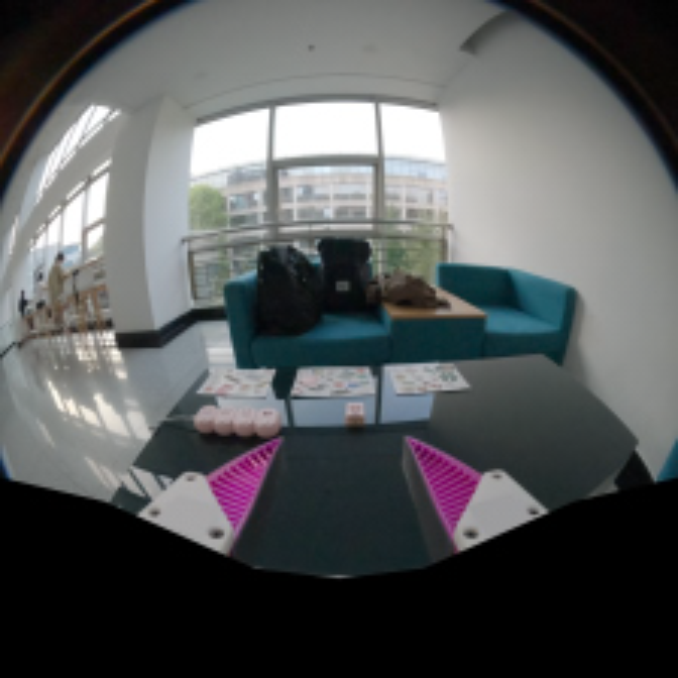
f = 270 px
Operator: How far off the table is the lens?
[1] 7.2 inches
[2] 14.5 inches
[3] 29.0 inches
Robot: [2]
